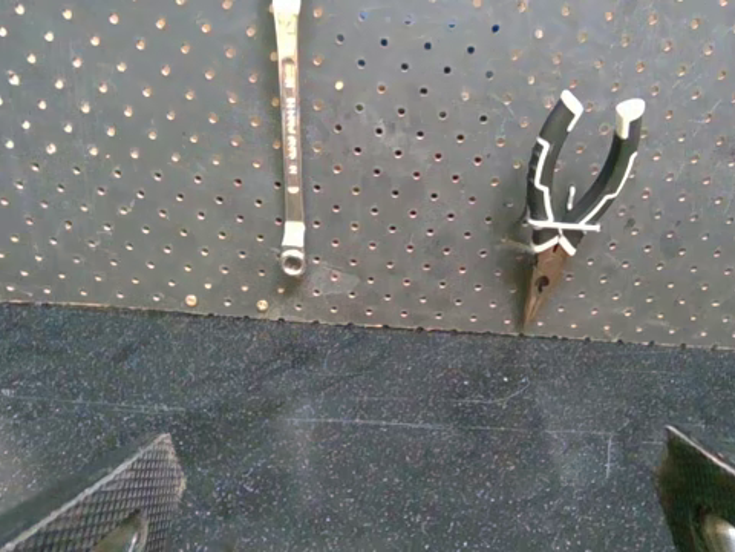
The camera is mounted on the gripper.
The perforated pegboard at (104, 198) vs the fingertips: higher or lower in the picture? In the picture, the perforated pegboard at (104, 198) appears higher than the fingertips.
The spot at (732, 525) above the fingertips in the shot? No.
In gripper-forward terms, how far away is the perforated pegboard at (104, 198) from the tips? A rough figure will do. It's 23 cm.
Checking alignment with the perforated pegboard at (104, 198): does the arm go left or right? Left, judging by the image.
